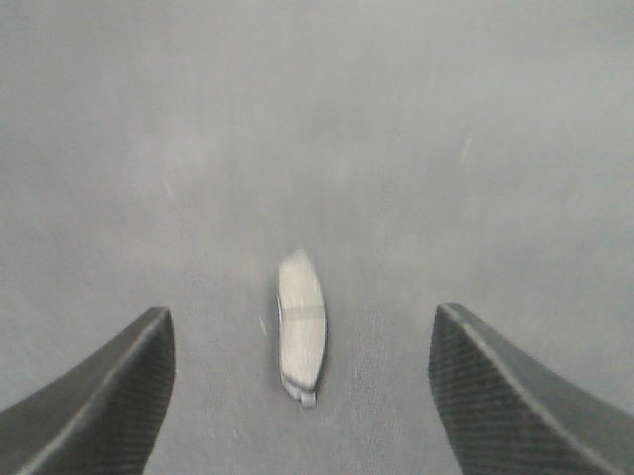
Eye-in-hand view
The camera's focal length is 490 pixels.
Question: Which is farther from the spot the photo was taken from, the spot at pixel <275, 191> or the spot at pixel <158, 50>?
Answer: spot at pixel <158, 50>

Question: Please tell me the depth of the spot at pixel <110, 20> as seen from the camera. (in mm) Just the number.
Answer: 616

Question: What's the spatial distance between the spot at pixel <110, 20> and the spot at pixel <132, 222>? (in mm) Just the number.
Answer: 322

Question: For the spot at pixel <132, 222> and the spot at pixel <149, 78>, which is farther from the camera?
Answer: spot at pixel <149, 78>

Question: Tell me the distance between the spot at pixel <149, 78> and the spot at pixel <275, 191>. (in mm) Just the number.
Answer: 220

